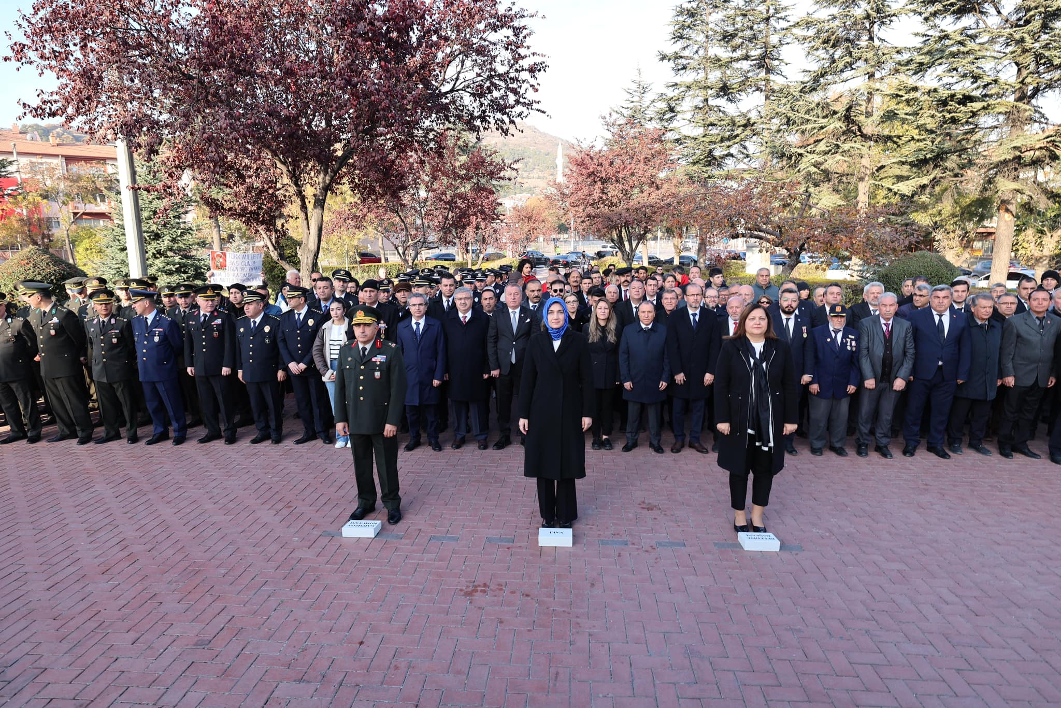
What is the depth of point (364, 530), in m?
5.180
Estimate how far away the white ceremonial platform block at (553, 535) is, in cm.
500.0
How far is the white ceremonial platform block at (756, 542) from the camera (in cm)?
489.5
